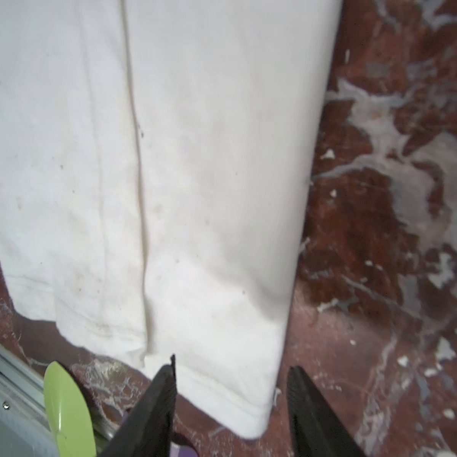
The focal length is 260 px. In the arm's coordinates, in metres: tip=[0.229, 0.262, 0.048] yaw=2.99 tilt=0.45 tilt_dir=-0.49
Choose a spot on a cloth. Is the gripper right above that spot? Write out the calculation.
Cloth: pixel (142, 111)
Going straight down, the gripper lands at: (255, 319)
Gap right in the picture ≈ -0.051 m
Gap up in the picture ≈ 0.088 m
Picture right, in the arm's axes = (cos(yaw), sin(yaw)) = (cos(2.99), sin(2.99)) = (-0.989, 0.151)
Picture up, in the arm's axes = (-sin(yaw), cos(yaw)) = (-0.151, -0.989)
Move = gap right × picture right + gap up × picture up = -0.051 × (-0.989, 0.151) + 0.088 × (-0.151, -0.989) = (0.037, -0.095) m
Goal = tip + move = (0.229, 0.262) + (0.037, -0.095) = (0.266, 0.167) m
Length of the move = √(0.037² + (-0.095)²) = 0.102 m
Lined up (within 0.02 m)? 0.102 ≥ 0.02, so no
